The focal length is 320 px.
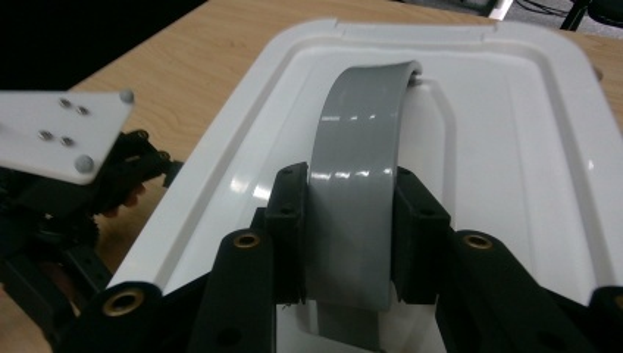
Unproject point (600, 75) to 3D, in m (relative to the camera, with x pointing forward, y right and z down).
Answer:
(0.341, 0.311, -0.108)

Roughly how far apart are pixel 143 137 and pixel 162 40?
33.7cm

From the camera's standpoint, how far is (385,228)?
8.9cm

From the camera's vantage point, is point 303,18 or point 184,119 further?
point 303,18

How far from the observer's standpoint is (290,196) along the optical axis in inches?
3.29

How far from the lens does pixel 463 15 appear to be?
442 millimetres

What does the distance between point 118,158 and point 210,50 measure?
11.76 inches

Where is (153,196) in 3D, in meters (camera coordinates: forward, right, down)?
(0.301, -0.149, 0.019)

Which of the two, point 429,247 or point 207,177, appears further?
point 207,177

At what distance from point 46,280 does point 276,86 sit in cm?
16.8

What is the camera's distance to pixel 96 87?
1.404 feet

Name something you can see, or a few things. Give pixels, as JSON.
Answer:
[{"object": "white lid", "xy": [507, 140]}]

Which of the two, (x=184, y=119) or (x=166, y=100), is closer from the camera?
(x=184, y=119)

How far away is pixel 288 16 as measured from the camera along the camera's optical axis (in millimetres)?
490

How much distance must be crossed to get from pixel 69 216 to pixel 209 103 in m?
0.24

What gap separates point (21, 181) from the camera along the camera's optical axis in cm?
15.1

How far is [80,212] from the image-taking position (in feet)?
0.57

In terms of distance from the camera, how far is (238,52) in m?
0.44
